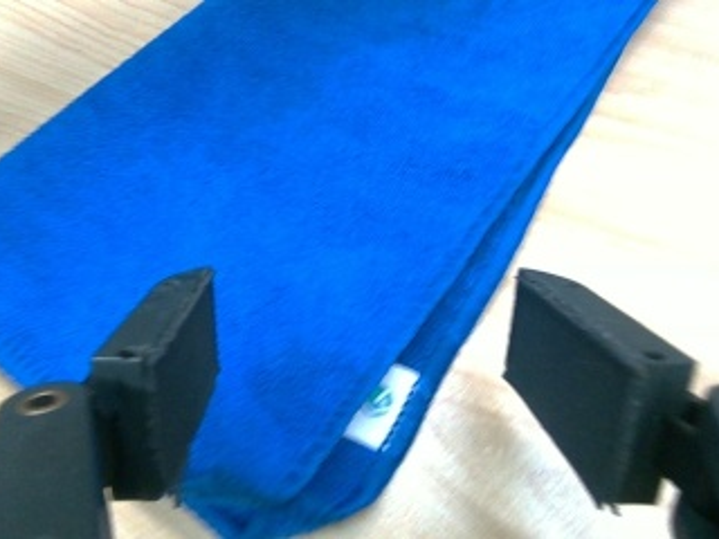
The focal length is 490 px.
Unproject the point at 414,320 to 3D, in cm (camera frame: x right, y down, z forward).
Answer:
(1.4, 1.3, 13.1)

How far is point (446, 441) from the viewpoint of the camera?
4.69 inches

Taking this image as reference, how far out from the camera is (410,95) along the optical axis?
171 mm

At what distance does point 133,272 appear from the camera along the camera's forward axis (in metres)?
0.140

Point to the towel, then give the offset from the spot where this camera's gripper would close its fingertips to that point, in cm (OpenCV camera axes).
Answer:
(295, 192), offset (-2.0, -3.1, 4.1)

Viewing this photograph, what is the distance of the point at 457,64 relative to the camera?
7.01 inches

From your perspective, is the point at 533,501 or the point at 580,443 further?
the point at 533,501

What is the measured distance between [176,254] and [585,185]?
0.127 m

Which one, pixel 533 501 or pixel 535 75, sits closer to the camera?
pixel 533 501

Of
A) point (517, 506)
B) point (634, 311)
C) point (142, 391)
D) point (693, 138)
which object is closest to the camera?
point (142, 391)

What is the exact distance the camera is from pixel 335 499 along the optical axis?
0.321 ft

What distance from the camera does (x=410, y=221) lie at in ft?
0.482

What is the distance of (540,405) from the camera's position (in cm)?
8.8

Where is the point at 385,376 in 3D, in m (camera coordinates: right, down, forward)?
(0.006, 0.026, 0.118)

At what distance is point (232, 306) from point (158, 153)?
0.225 feet

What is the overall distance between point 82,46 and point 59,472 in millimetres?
212

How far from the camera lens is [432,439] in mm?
119

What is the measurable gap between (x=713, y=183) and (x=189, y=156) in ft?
0.543

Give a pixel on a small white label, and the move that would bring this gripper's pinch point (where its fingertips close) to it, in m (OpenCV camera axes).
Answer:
[383, 405], offset (0.006, 0.026, 0.004)
